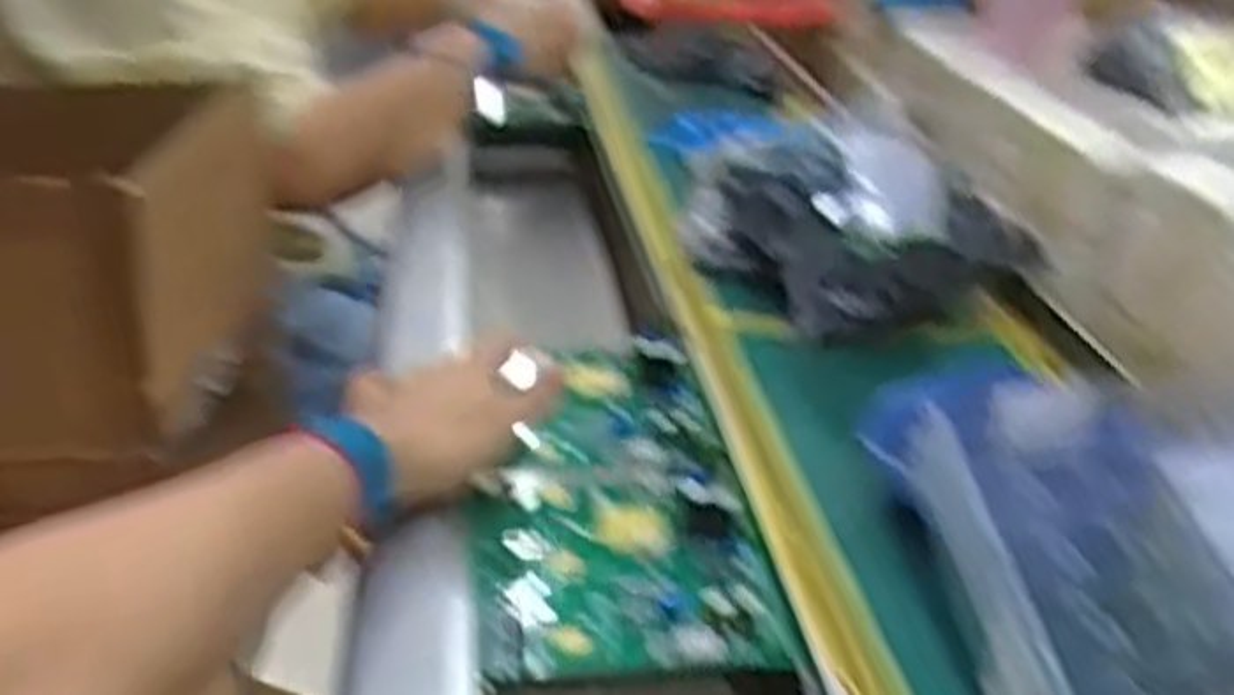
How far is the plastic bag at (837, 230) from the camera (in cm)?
78.0
